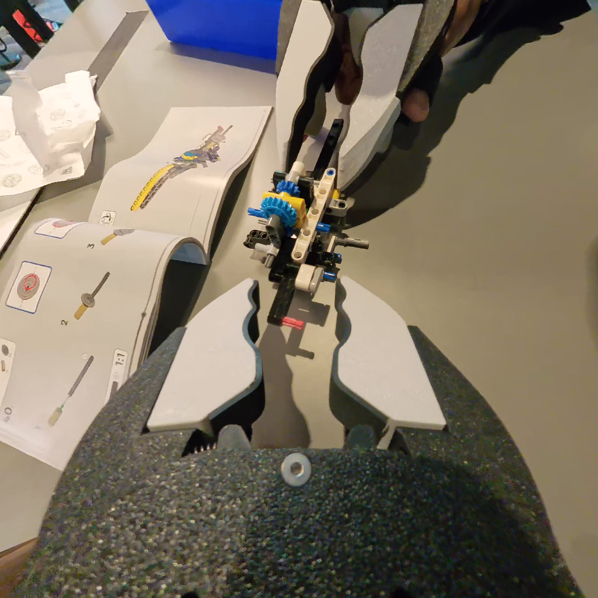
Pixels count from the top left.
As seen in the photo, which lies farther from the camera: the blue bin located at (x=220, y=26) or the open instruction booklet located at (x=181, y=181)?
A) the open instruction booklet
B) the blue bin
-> B
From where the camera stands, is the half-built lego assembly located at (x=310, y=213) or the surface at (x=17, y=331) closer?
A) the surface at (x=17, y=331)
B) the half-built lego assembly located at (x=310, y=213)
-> B
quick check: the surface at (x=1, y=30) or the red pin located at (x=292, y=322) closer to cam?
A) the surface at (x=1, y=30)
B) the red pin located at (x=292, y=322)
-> B
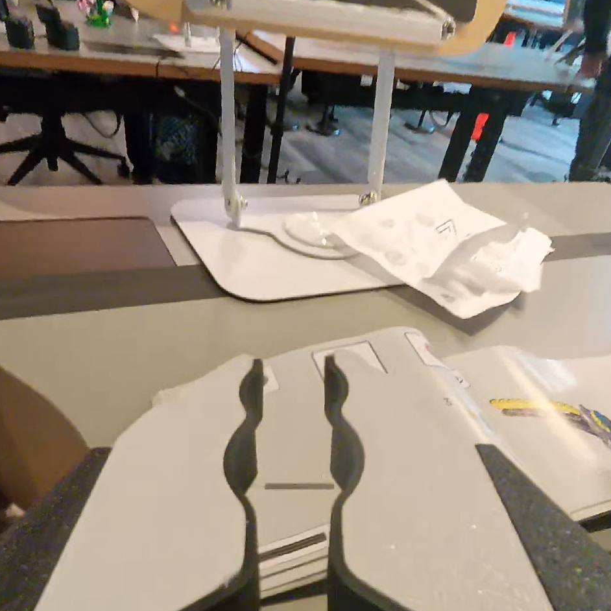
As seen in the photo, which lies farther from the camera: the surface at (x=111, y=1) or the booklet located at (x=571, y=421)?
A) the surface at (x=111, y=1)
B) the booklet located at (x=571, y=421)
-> A
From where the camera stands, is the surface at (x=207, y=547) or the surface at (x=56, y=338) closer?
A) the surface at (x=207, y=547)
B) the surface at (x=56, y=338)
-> A
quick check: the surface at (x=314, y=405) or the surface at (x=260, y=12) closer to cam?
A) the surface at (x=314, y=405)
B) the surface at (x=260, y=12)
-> A
